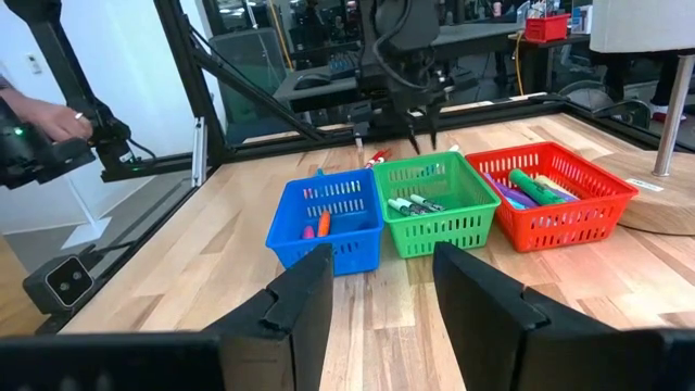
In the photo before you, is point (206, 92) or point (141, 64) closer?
point (206, 92)

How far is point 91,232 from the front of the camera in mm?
2261

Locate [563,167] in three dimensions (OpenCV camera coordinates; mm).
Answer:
(251, -33, 413)

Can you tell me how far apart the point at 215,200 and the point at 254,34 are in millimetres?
2122

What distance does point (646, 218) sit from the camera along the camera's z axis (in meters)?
0.338

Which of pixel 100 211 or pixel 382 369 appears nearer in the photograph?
pixel 382 369

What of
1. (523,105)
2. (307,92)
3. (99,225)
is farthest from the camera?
(99,225)

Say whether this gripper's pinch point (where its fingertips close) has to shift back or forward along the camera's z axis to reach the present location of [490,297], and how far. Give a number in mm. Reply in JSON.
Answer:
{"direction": "back", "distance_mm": 39}

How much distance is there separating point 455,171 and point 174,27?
585mm

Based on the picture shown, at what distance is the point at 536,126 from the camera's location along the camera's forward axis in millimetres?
650

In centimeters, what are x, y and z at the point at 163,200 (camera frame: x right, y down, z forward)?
(-34.2, 0.8, 64.7)

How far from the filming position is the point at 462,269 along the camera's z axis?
0.084m

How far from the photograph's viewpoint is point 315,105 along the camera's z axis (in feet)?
3.404

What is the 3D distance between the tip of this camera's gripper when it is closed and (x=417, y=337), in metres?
0.194

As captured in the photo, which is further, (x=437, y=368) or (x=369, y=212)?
(x=369, y=212)

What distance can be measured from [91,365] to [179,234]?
0.522 metres

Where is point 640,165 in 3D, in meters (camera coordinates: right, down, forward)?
(0.340, -0.036, 0.410)

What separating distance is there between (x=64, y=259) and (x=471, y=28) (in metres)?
1.521

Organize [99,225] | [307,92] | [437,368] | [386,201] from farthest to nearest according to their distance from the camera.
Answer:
[99,225]
[307,92]
[386,201]
[437,368]

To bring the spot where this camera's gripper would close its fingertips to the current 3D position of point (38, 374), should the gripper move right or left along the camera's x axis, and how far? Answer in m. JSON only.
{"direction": "left", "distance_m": 0.044}

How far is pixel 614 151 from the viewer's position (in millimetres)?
501

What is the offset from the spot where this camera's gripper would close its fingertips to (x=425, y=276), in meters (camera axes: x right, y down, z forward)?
(0.061, 0.058, 0.228)

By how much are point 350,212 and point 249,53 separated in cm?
231.2

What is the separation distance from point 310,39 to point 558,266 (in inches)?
102.44

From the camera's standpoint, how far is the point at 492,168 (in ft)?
1.472

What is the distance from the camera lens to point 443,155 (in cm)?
44.2

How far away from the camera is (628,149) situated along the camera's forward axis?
50.2 cm
